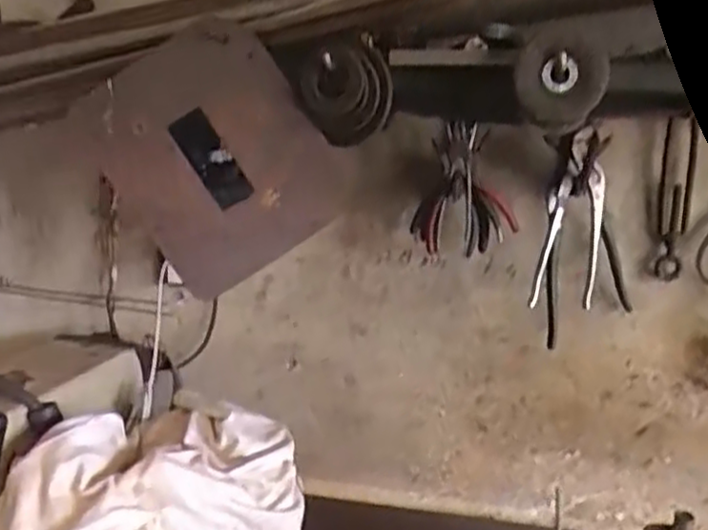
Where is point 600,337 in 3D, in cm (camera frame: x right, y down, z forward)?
(32.1, 9.5, 95.4)

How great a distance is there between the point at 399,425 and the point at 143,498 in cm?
44.5

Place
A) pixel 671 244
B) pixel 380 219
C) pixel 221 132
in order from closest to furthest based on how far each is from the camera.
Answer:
1. pixel 221 132
2. pixel 671 244
3. pixel 380 219

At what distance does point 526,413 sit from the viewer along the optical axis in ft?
3.271

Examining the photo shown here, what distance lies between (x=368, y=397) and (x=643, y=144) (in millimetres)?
492

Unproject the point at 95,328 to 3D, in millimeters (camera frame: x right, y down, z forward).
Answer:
(-351, 86, 996)

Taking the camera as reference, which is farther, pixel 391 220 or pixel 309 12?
pixel 391 220

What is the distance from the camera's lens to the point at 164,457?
2.346ft

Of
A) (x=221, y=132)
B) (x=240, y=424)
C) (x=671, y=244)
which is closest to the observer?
(x=221, y=132)

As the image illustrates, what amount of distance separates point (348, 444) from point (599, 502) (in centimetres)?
35.3

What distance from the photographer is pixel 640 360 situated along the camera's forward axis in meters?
0.951

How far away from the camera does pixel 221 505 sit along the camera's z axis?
0.714m

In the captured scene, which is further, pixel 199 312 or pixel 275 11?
pixel 199 312

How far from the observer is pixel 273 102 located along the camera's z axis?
65.7cm

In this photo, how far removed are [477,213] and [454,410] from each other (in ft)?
0.974

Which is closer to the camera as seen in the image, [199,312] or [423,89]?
[423,89]

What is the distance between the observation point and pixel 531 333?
998 mm

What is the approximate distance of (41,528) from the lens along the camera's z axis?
64.9 cm

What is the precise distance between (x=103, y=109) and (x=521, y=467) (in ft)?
2.389

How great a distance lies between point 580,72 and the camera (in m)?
0.553

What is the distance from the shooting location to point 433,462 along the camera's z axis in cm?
103.2

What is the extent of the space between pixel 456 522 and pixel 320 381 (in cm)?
26.6

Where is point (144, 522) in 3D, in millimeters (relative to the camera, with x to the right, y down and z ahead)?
(-188, 232, 657)
